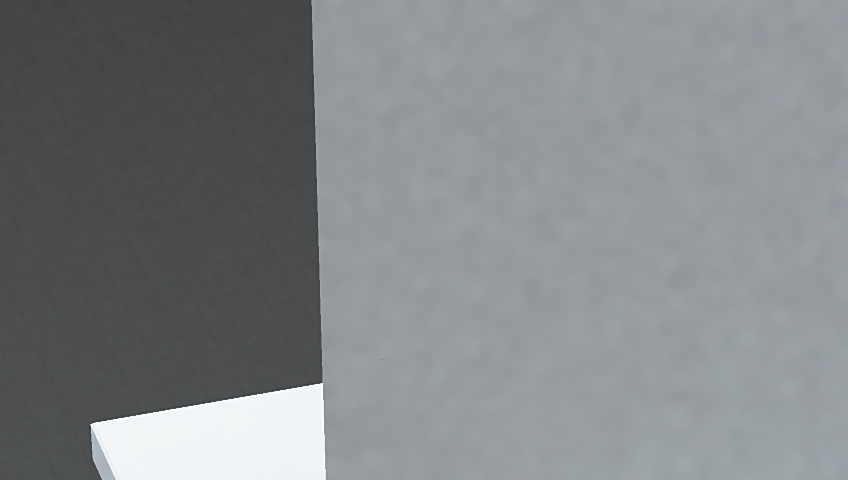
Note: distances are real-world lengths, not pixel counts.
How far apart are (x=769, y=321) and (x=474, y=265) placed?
149 millimetres

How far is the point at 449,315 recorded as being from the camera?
189.4 centimetres

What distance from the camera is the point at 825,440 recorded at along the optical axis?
1879 mm

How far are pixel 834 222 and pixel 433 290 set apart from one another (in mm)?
208

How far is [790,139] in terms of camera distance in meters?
1.803

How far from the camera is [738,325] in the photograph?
185.9cm

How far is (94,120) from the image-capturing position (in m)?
4.597

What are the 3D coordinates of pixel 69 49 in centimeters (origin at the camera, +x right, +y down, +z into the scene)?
(-44.7, -24.0, 477.0)

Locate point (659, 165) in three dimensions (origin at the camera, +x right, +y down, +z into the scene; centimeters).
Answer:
(11.4, -3.6, 182.6)

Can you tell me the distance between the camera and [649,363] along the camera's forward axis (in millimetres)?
1881

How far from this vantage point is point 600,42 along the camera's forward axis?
5.911ft

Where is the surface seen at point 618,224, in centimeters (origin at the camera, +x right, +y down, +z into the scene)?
(9.5, -0.8, 184.7)

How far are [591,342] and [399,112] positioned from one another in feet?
0.501

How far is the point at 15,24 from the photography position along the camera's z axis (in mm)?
4836

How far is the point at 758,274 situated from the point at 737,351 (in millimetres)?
46

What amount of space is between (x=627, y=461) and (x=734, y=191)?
168 mm

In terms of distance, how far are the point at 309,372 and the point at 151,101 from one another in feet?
2.243

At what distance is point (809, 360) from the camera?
1859 mm
